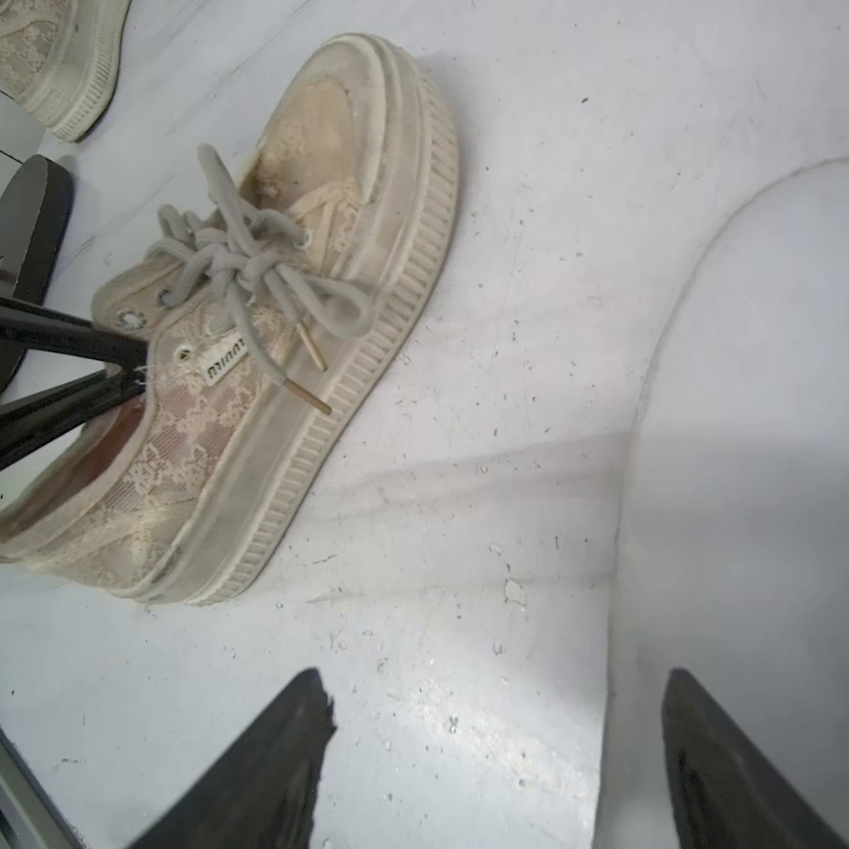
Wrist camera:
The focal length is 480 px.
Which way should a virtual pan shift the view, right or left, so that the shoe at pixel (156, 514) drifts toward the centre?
left
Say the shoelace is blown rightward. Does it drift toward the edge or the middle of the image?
the middle
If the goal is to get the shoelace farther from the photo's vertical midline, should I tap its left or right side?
right
